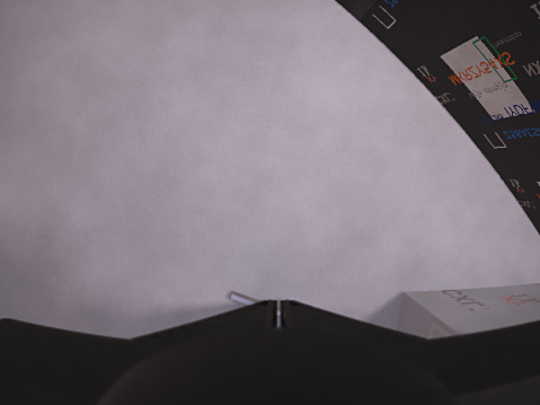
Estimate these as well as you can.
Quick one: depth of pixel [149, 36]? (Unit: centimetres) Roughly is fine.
Close to 12 cm.

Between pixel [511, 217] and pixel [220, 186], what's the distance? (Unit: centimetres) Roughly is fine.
Roughly 14 cm in a straight line.

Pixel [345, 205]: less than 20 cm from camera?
Yes

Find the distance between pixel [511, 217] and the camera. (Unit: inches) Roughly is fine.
That's 6 in.

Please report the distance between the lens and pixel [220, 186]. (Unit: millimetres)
About 131 mm from the camera.

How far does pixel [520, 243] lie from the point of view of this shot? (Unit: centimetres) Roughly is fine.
It's roughly 14 cm from the lens.

